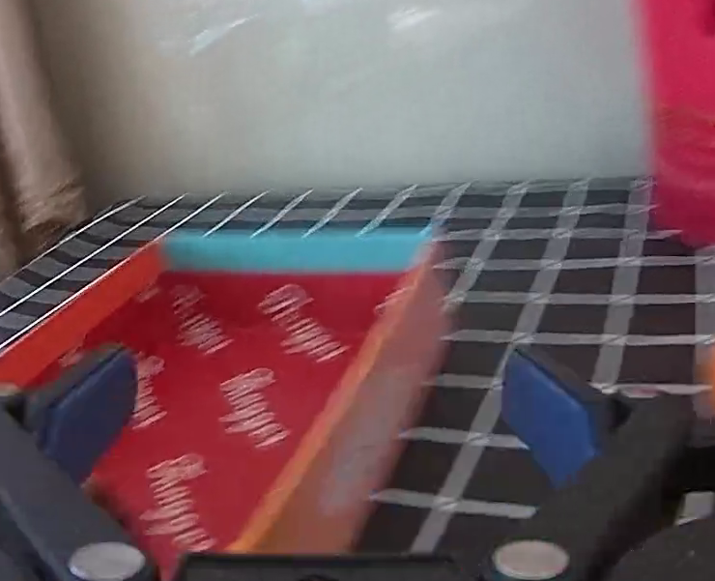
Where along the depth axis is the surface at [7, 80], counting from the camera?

around 63.5 centimeters

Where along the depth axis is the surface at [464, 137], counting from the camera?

around 57.5 centimeters

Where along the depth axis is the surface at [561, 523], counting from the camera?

around 6.7 centimeters

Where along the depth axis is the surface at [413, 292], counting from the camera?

around 30.8 centimeters

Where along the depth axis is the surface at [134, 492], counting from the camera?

around 29.7 centimeters

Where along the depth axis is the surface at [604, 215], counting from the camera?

around 46.1 centimeters

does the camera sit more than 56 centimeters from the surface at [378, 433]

no

